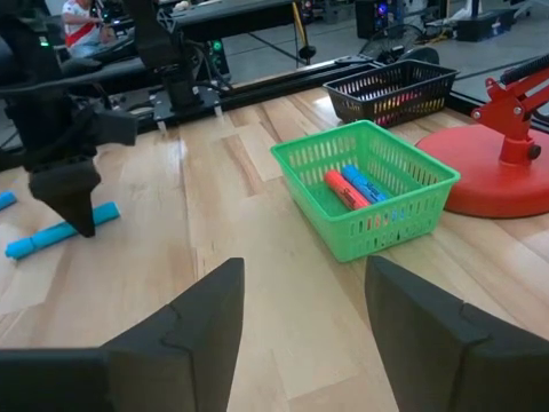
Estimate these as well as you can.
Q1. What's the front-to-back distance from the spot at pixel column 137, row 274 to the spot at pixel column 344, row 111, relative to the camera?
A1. 19.7 centimeters.

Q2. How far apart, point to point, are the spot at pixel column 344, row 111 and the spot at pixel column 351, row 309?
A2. 35.2 centimeters.

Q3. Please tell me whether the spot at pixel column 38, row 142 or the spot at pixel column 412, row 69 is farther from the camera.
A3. The spot at pixel column 412, row 69.

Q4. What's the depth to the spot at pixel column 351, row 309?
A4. 26.6 centimeters.

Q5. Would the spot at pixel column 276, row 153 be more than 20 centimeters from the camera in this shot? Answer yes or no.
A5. Yes.

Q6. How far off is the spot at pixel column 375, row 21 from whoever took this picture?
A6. 528.1 centimeters.

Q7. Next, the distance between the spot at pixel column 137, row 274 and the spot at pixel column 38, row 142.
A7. 16.1 centimeters.

